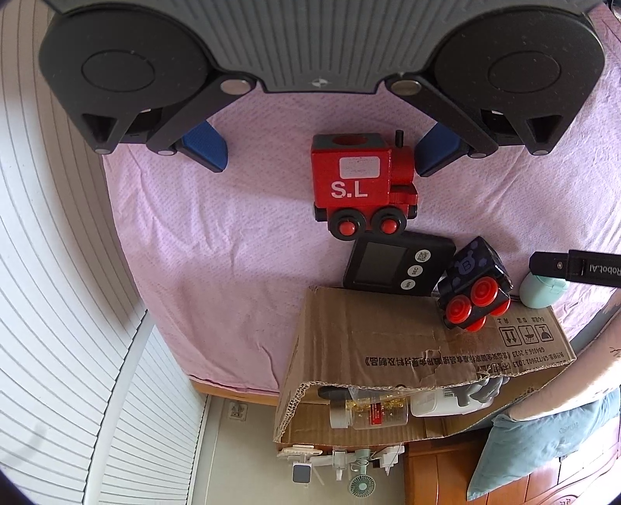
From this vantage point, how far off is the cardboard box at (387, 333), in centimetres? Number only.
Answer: 17.4
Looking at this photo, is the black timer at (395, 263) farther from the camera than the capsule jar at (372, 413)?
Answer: No
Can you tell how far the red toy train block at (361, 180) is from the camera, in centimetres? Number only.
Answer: 12.7
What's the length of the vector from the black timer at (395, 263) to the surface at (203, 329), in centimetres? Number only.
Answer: 18.9
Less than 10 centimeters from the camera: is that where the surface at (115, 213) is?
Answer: No
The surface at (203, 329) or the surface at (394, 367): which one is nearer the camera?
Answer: surface at (394, 367)
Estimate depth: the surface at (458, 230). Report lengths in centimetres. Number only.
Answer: 17.7
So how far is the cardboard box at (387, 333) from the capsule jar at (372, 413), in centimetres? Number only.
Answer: 17.8
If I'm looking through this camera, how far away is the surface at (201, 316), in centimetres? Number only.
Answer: 24.0
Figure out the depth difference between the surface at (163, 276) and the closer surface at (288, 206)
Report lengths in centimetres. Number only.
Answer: 3.4
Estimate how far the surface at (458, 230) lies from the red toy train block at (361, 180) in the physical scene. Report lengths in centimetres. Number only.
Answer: 9.1
